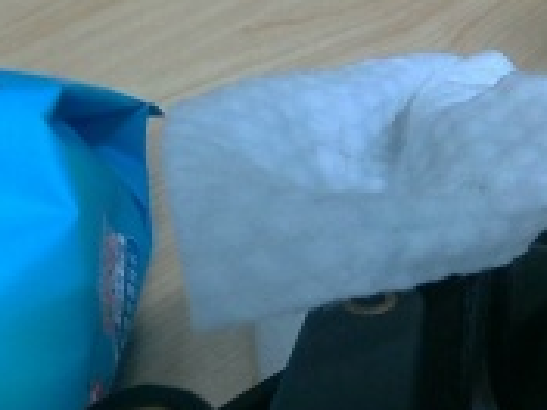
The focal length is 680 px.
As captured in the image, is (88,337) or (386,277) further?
(88,337)

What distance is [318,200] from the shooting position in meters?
0.084

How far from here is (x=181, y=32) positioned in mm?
232

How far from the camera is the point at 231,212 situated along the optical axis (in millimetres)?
83

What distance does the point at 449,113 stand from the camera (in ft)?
0.281

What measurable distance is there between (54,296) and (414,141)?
6.7 cm

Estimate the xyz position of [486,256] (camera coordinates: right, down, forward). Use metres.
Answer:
(0.025, 0.006, 0.076)

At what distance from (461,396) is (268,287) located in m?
0.027

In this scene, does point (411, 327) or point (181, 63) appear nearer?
point (411, 327)

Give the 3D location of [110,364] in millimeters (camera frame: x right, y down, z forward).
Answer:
(-31, 31, 141)

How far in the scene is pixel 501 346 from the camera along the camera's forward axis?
0.077 meters

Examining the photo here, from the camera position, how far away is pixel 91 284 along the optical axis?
0.426 feet

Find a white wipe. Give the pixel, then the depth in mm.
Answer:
(380,184), 86 mm

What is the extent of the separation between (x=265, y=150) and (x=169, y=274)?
96mm

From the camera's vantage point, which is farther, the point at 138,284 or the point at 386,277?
the point at 138,284

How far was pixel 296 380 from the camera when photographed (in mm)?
64

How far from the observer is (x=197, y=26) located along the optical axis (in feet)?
0.765

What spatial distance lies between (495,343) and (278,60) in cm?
15.9
